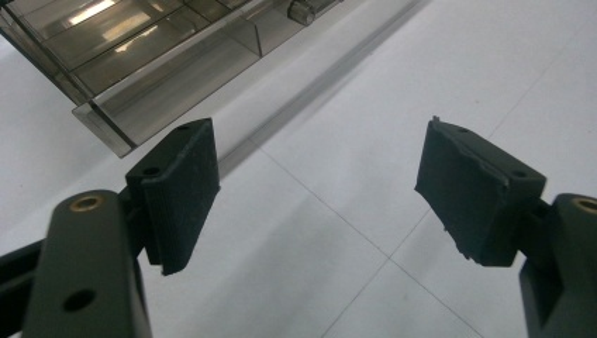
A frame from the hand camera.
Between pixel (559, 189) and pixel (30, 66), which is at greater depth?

pixel (30, 66)

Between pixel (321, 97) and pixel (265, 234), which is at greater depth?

pixel (321, 97)

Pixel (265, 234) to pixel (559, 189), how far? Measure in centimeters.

13.2 cm

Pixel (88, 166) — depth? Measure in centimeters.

16.6 cm

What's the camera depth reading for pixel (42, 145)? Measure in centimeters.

17.6 cm

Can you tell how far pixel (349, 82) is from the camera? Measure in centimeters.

17.9 cm

